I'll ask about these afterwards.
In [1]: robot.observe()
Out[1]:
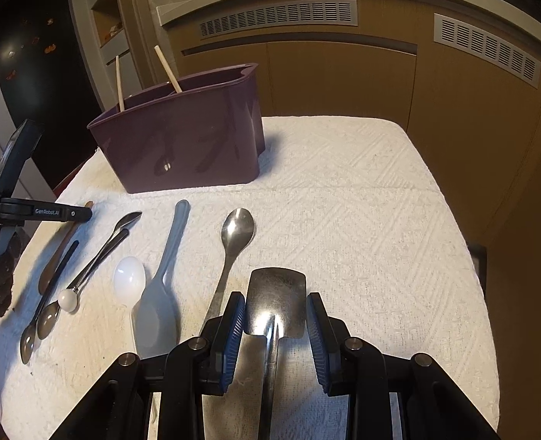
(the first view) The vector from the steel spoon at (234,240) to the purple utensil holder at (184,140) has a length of 11cm.
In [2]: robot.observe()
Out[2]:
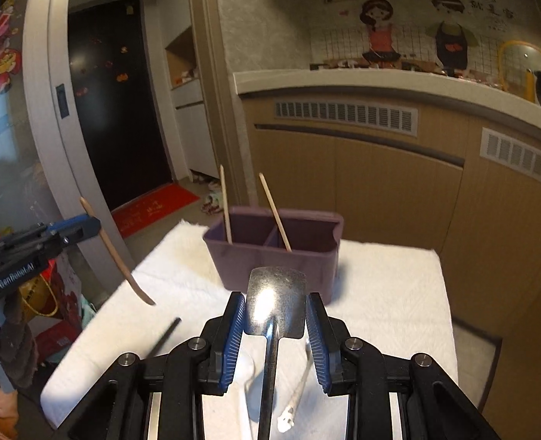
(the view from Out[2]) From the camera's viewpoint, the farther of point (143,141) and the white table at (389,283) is point (143,141).
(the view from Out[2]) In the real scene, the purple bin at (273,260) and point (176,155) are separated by 229cm, point to point.
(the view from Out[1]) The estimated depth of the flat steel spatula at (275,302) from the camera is 11cm.
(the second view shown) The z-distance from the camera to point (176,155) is 224cm.
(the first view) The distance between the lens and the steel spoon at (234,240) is 18cm.
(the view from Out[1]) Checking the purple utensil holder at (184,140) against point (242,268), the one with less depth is point (242,268).
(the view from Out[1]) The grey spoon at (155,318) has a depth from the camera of 13cm.
